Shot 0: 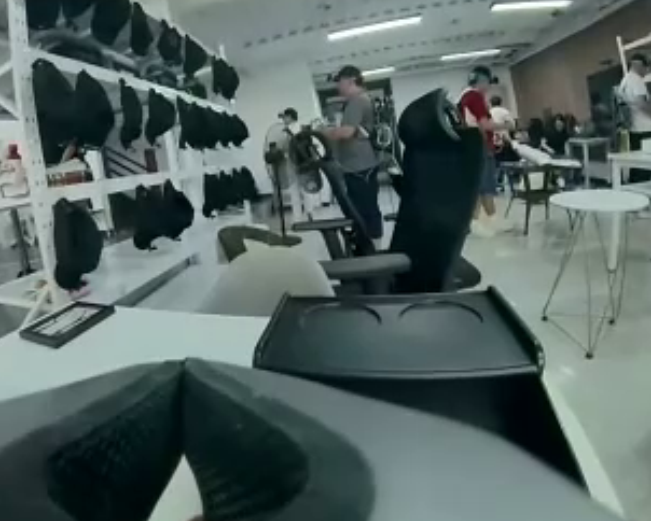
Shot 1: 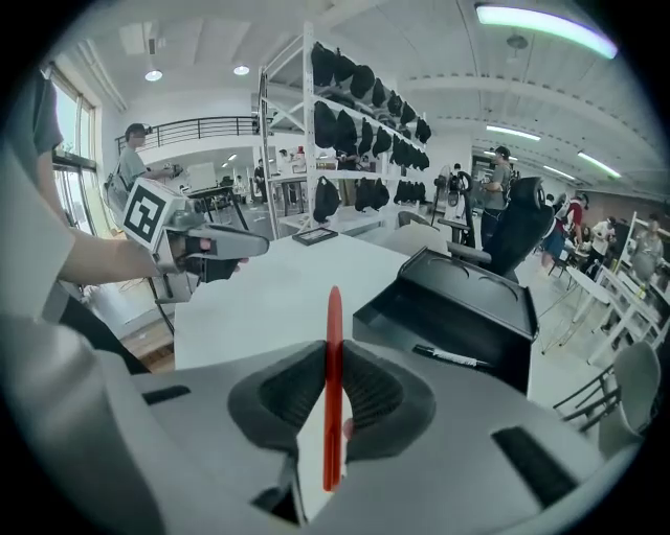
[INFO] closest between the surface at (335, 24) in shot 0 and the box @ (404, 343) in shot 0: the box @ (404, 343) in shot 0
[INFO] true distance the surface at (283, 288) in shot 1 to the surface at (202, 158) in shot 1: 620cm
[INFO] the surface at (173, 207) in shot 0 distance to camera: 119cm
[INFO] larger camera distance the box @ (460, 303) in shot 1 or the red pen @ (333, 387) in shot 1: the box
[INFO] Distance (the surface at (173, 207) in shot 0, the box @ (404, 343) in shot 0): 114cm
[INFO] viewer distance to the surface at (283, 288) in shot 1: 34cm
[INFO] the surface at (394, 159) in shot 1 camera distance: 122cm
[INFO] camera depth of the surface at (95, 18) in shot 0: 73cm
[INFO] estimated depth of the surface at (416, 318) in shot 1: 25cm
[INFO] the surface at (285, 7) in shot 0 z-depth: 317cm
